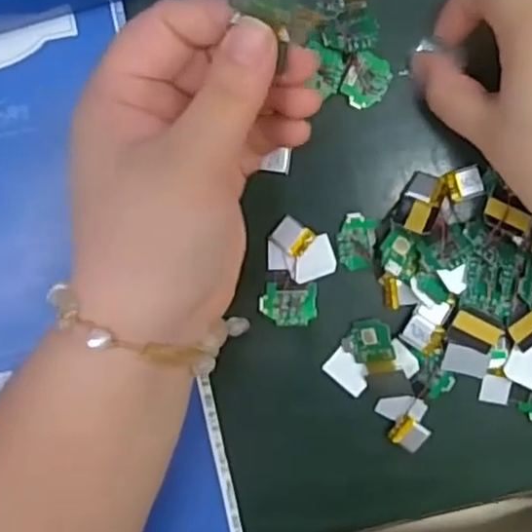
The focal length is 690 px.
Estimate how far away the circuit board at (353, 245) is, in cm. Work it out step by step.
Edges: (355, 212), (355, 271)
Actual size ≈ 2.7 cm
Size in the image = 271 - 212 = 59 px
Depth = focal length × actual size / size in the image = 690 × 2.7 / 59 = 31.6 cm
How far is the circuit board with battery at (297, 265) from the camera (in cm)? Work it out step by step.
Edges: (312, 229), (273, 324)
Actual size ≈ 4.7 cm
Size in the image = √((312 - 273)² + (324 - 229)²) = 103 px
Depth = focal length × actual size / size in the image = 690 × 4.7 / 103 = 31.5 cm
